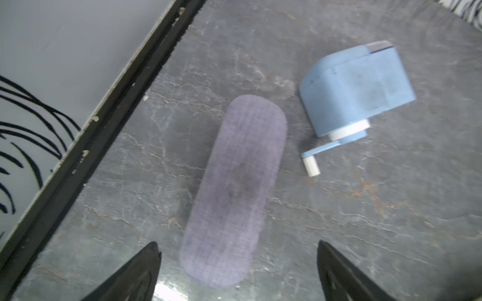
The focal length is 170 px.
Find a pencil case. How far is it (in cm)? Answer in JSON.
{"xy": [235, 187], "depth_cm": 14.0}
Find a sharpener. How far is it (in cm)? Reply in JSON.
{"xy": [357, 86], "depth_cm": 14.7}
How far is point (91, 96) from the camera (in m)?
0.20
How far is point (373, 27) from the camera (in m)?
0.23
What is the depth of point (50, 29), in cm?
14.1
